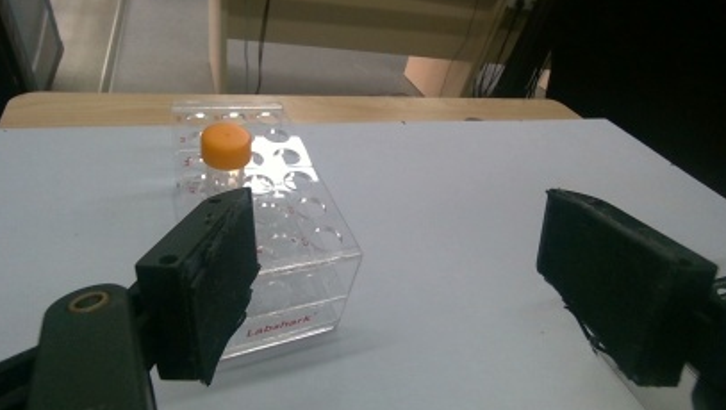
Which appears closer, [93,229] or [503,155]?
[93,229]

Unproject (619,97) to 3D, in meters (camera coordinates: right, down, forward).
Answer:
(0.804, -0.338, 1.213)

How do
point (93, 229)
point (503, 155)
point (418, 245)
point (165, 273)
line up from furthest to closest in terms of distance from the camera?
point (503, 155) → point (418, 245) → point (93, 229) → point (165, 273)

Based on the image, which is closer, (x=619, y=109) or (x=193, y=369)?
(x=193, y=369)

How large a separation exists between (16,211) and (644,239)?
0.34m

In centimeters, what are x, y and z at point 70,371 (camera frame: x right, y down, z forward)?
(-3.6, 2.1, 4.7)

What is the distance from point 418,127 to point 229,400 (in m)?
0.36

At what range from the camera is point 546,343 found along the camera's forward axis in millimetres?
274

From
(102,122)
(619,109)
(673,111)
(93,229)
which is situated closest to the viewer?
(93,229)

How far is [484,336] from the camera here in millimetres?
267

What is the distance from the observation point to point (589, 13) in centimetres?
129.1

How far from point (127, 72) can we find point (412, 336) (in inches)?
77.73

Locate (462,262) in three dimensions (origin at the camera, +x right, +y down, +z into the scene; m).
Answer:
(0.081, 0.047, 0.316)

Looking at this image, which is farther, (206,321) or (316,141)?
(316,141)

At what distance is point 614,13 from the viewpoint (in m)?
1.20

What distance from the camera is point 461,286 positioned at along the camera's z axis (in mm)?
296

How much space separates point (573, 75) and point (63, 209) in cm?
155.2

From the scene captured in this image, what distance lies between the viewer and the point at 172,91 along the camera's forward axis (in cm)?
169.7

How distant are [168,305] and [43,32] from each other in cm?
190.0

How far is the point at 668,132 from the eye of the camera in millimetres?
1080

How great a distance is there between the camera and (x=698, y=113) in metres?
1.00

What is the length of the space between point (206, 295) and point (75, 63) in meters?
2.16

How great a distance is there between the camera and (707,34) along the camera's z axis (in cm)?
97.0
